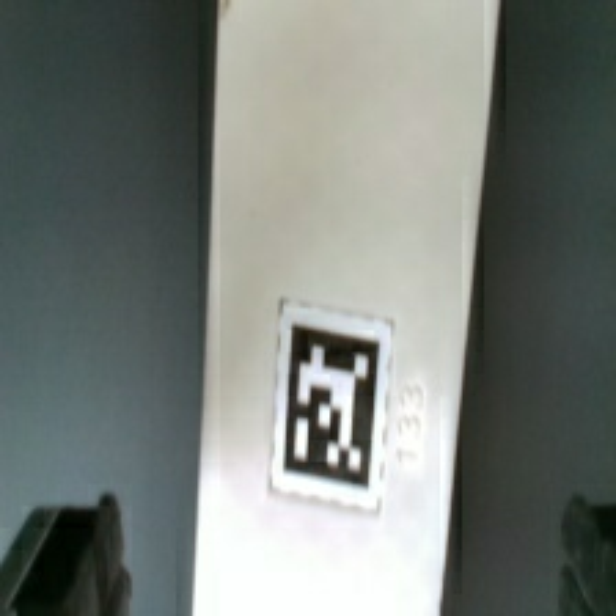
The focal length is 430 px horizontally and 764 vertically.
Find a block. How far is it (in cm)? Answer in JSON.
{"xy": [345, 276], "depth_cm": 9.9}
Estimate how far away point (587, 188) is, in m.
0.12
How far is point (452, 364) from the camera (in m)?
0.10
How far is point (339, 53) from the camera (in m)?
0.09
